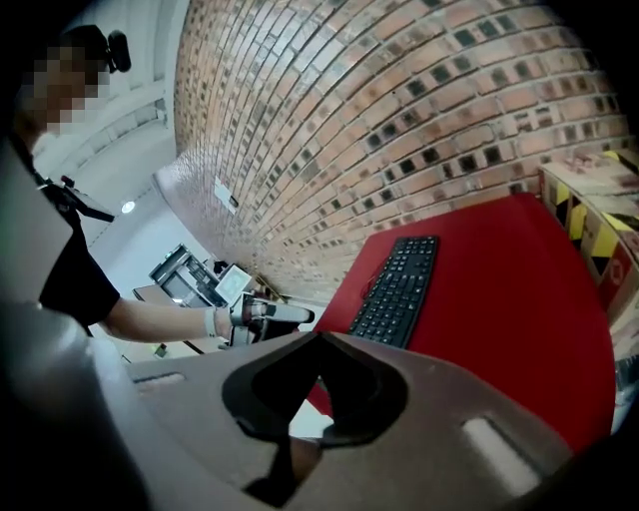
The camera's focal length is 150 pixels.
Along the camera's viewing axis, the spot at pixel (245, 333) is 23 cm out.
From where the picture was taken, the keyboard located at (396, 290) is about 31 cm away.
The z-distance from the camera to the spot at pixel (345, 184) is 56 cm.
The spot at pixel (227, 143) is at a depth of 71 cm.
Comparing how far the spot at pixel (216, 191) and the spot at pixel (318, 205) are from the camera, the farther is the spot at pixel (216, 191).
The estimated depth of the spot at pixel (209, 149) from the camera is 83 cm.
The actual distance between the spot at pixel (216, 191) and the keyboard located at (396, 290) is close to 167 cm.
